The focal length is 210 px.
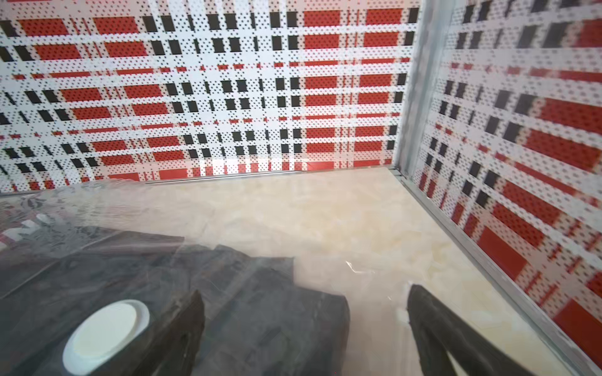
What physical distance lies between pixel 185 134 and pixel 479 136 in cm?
56.0

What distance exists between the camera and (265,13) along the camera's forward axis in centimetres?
37.5

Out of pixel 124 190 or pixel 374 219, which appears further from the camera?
pixel 124 190

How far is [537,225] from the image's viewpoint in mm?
257

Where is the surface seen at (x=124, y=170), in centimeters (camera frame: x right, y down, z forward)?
(-42.4, -3.4, 50.2)

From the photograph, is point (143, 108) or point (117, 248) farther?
point (143, 108)

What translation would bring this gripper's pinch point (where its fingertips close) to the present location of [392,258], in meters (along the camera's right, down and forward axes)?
(0.118, 0.039, 0.182)

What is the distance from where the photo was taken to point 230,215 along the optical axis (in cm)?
36.3

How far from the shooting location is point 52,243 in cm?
32.2

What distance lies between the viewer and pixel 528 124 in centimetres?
25.9

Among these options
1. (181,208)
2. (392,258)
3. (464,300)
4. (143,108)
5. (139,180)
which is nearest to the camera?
(464,300)

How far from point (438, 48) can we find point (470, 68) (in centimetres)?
7.9

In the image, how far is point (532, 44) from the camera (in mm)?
248

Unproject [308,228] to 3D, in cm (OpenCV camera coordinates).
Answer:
(1.0, 6.2, 33.1)

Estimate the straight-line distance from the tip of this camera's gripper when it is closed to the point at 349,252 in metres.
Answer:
0.206

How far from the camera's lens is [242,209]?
14.85 inches

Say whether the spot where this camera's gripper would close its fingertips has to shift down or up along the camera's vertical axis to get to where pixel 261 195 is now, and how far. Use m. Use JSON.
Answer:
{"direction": "up", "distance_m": 0.033}

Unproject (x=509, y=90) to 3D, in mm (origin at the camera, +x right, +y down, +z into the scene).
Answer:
(275, -117, 277)

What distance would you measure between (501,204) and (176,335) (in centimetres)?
40.0

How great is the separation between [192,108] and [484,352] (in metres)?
0.522

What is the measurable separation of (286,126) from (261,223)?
230 mm

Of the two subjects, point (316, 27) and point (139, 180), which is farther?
point (139, 180)

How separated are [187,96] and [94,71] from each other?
0.165 metres

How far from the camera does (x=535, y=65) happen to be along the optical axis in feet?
0.814

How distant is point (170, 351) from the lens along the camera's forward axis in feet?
0.259

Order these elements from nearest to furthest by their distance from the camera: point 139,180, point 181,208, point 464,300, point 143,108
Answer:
1. point 464,300
2. point 181,208
3. point 143,108
4. point 139,180

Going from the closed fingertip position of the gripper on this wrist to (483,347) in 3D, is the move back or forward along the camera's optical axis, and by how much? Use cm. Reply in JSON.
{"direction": "back", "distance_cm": 3.2}
